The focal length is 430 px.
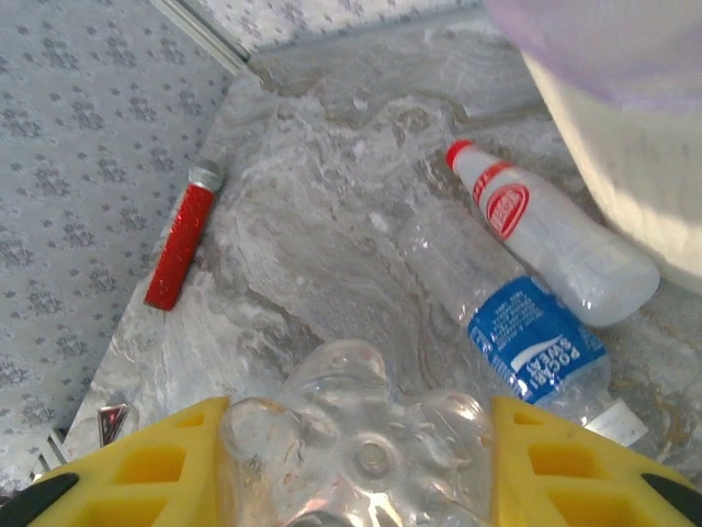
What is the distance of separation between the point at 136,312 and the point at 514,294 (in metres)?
0.60

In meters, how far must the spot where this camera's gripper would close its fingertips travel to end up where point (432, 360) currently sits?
0.28

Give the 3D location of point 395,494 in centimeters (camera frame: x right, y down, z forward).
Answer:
(0.7, 3.9, 7.3)

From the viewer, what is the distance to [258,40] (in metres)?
0.74

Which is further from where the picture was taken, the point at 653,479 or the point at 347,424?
the point at 347,424

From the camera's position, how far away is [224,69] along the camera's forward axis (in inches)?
31.79

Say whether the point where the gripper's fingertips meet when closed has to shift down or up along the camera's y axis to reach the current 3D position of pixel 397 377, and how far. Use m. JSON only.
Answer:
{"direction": "down", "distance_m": 0.064}

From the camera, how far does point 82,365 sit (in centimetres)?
71.9

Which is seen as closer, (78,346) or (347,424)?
(347,424)

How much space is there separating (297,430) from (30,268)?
734mm

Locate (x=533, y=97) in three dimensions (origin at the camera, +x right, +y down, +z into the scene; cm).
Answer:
(16.9, -15.6, 39.7)

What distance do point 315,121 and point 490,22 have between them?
9.58 inches

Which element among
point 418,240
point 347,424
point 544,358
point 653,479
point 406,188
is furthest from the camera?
point 406,188

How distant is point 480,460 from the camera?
0.07 m

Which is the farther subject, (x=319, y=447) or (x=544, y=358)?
(x=544, y=358)

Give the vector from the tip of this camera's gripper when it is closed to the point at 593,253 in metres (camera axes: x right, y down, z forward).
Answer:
(0.148, -0.042, 0.169)

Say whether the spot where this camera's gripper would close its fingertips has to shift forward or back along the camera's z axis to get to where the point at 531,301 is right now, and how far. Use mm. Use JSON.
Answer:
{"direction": "forward", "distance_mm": 183}

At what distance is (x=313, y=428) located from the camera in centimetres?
8.1

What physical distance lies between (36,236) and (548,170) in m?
0.70

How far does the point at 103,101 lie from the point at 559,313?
0.72 metres

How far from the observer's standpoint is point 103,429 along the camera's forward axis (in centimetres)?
60.5

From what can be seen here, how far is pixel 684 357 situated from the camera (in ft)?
0.88

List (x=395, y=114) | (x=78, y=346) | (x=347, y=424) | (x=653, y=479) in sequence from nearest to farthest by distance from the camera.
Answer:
(x=653, y=479), (x=347, y=424), (x=395, y=114), (x=78, y=346)

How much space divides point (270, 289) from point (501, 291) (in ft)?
0.99

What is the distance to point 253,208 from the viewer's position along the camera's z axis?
59.1 cm

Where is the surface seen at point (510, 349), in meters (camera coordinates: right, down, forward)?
(0.101, 0.055, 0.274)

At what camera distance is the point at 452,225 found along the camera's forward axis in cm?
39.0
